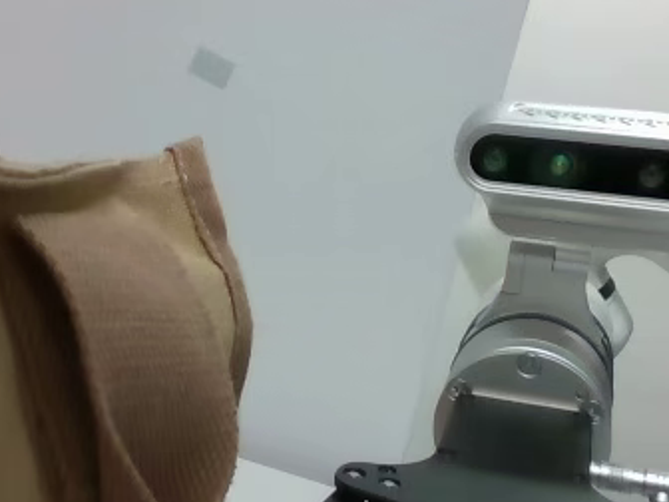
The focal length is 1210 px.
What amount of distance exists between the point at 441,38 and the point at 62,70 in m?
0.305

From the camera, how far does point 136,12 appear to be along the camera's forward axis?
0.974m

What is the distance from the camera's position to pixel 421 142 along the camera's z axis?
3.157 ft

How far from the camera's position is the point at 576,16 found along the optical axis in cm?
172.5

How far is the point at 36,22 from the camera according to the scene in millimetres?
982

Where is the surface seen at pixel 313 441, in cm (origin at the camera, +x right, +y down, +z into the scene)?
(-1.7, 15.6, 98.9)

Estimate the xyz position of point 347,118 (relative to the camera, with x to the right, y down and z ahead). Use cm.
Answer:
(1.0, -10.5, 96.6)

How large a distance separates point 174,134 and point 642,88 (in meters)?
0.941

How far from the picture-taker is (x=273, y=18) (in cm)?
96.4

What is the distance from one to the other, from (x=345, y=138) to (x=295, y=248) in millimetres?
96

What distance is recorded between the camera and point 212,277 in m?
0.266

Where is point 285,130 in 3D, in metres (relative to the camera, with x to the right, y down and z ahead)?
(-0.039, -0.097, 0.971)

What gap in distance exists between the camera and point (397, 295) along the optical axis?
38.34 inches

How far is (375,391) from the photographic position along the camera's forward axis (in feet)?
3.223

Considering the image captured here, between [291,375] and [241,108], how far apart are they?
22.0 cm

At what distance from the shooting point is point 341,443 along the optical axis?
3.242ft

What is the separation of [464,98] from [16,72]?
1.192 feet

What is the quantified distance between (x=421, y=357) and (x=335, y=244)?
0.374 ft
